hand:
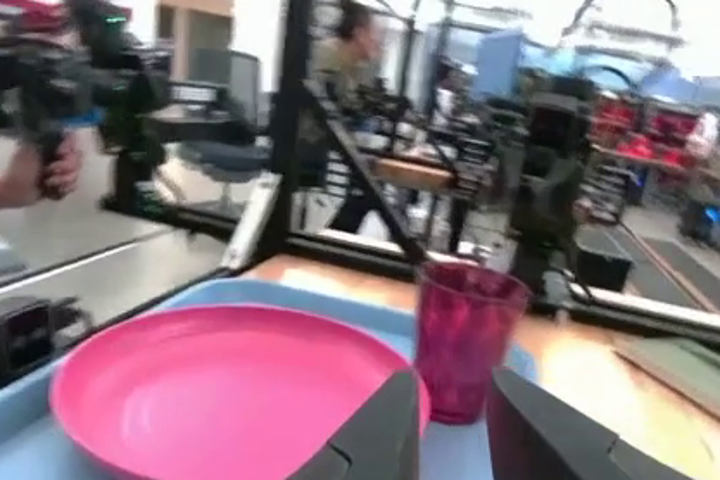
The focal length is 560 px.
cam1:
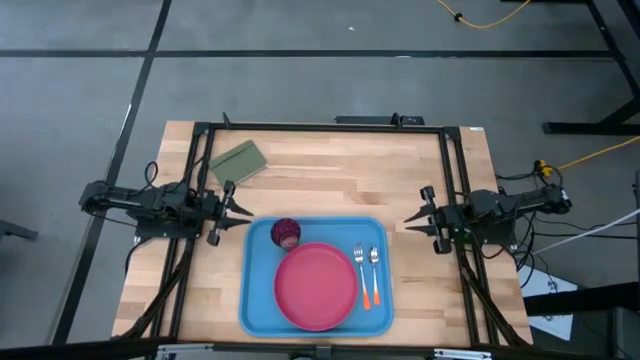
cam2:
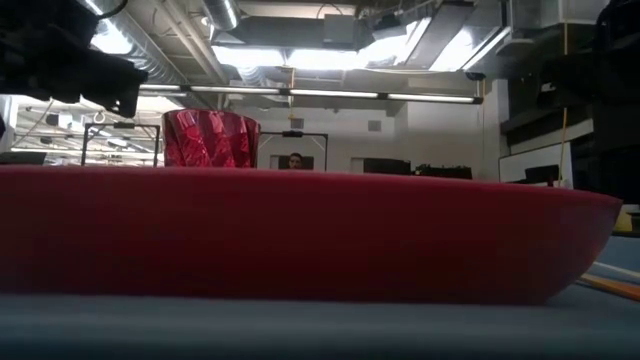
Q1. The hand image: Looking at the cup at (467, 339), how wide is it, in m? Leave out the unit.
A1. 0.072

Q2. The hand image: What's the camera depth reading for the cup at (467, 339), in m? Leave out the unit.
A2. 0.429

